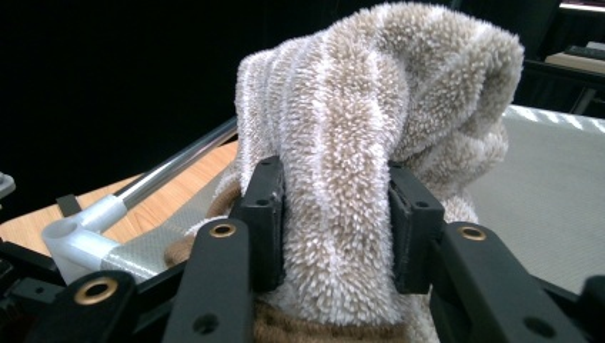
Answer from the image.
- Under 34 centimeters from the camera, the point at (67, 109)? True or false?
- false
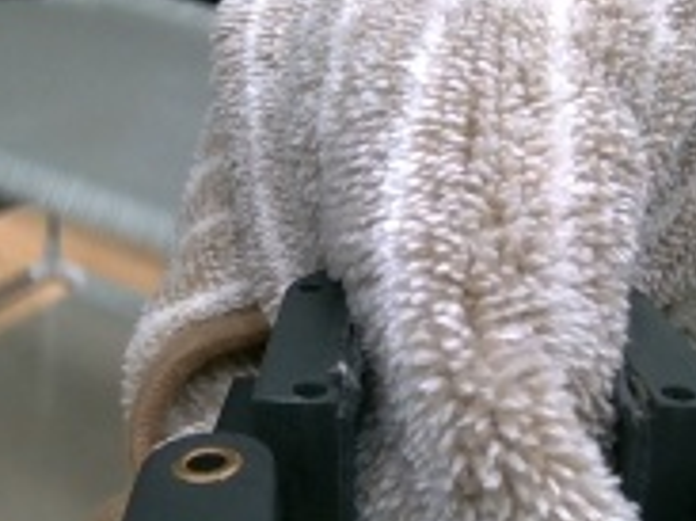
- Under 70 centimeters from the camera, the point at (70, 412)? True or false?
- true
